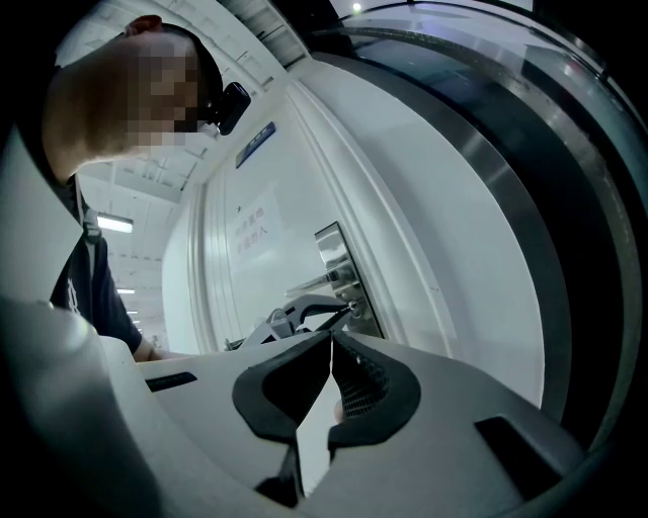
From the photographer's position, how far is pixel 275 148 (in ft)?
1.819

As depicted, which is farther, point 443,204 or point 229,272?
point 229,272

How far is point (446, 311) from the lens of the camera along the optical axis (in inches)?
7.60

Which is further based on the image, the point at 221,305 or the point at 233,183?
the point at 233,183

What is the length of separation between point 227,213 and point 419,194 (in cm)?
76.9

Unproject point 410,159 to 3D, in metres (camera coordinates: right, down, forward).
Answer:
(0.183, -0.208, 0.273)

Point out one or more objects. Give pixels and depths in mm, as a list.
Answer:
- handle (316, 282): 360 mm
- lock plate (340, 254): 344 mm

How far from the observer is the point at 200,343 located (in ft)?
1.877

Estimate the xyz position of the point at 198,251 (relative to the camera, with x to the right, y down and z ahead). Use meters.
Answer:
(-0.723, -0.025, 0.729)

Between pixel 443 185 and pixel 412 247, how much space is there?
0.150 m

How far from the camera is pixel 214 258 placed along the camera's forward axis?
2.159 ft

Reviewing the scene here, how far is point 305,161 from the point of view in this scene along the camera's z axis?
0.454 m

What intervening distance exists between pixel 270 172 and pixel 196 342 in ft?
2.893

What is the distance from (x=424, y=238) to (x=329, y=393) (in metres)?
0.414

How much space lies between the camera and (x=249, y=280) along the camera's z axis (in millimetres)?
499

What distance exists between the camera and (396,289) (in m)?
0.245

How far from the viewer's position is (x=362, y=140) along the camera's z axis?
0.330 metres

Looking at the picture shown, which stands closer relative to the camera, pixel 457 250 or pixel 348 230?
pixel 457 250
